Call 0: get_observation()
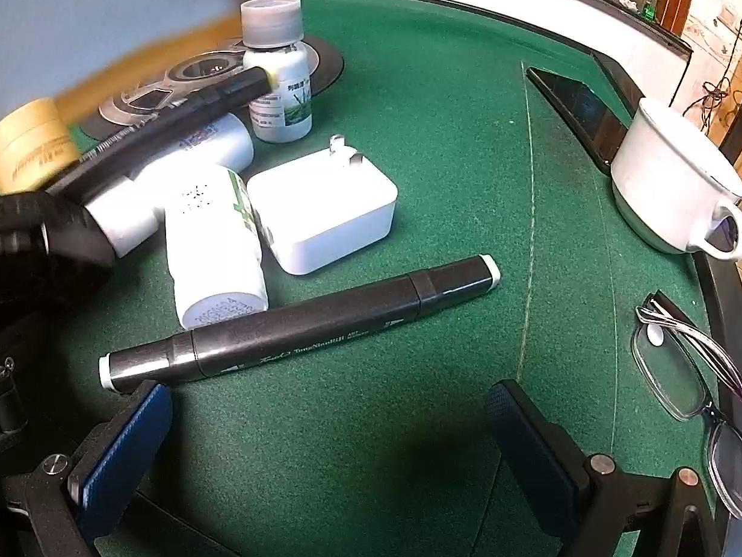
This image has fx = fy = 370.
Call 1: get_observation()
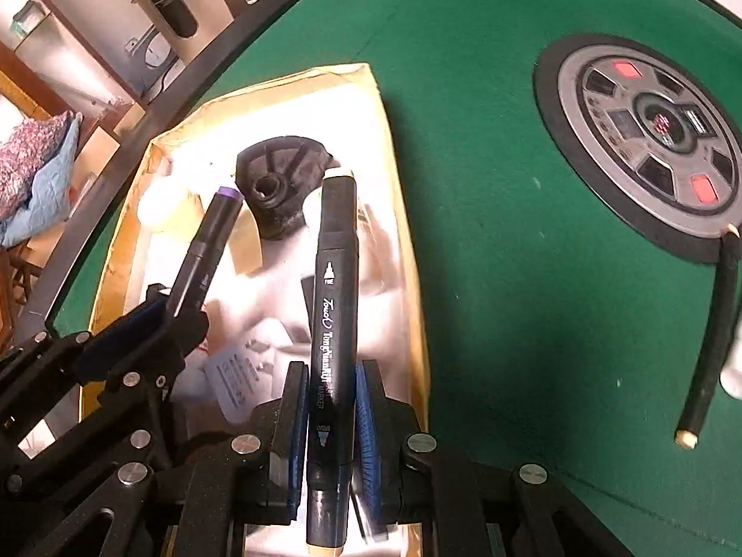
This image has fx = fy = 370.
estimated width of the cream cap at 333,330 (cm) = 1.4
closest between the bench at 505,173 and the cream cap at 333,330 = cream cap
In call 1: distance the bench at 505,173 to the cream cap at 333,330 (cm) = 14.2
